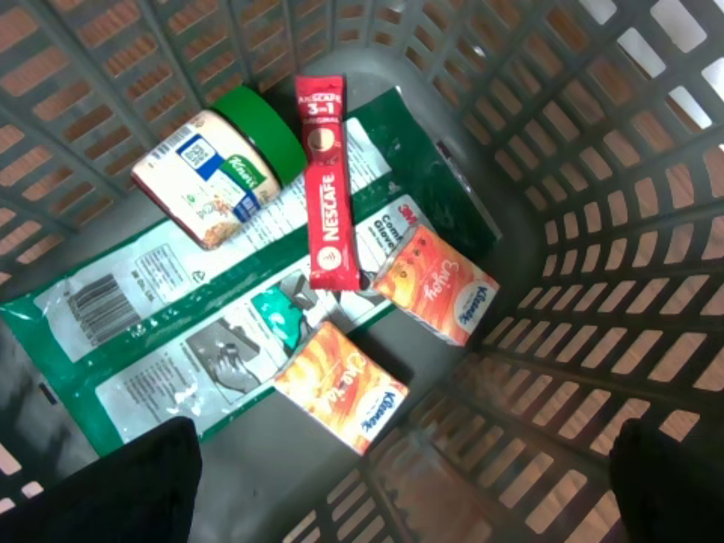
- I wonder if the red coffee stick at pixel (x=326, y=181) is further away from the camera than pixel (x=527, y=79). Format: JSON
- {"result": true}
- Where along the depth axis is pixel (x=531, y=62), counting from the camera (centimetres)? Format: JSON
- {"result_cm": 27.5}
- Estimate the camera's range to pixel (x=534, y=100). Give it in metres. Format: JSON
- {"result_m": 0.293}
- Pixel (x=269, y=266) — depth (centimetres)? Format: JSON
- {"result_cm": 33.5}
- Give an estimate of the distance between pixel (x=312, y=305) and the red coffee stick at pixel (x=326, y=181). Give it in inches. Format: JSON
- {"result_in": 3.4}
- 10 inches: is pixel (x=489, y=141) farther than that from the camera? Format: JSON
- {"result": true}
